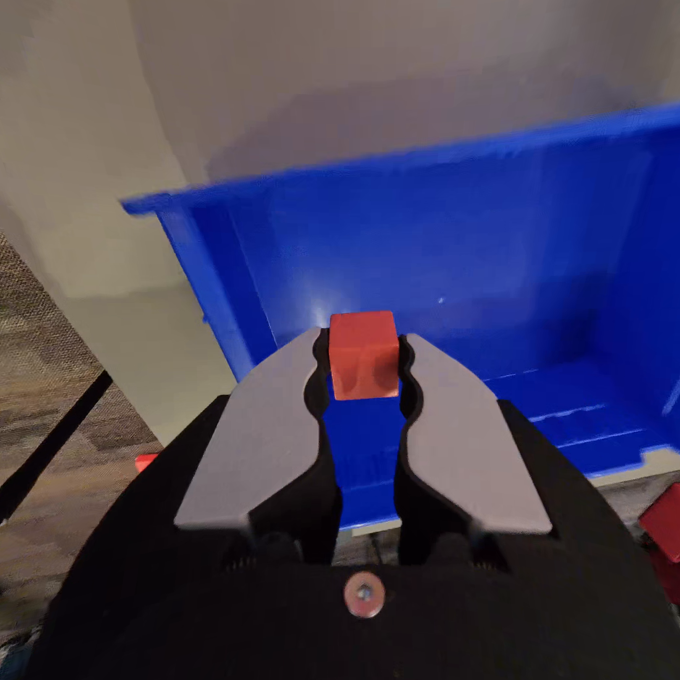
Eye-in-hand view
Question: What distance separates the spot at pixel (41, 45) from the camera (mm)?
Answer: 170 mm.

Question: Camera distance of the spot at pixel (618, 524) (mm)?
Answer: 57 mm.

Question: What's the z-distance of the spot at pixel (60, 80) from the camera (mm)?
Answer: 177 mm.

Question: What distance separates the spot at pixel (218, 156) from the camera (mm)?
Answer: 196 mm.

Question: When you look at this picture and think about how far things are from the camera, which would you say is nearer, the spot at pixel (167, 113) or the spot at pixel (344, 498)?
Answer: The spot at pixel (167, 113).

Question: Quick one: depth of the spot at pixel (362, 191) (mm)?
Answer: 208 mm.

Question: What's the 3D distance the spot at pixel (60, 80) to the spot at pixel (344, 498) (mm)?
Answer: 275 mm.

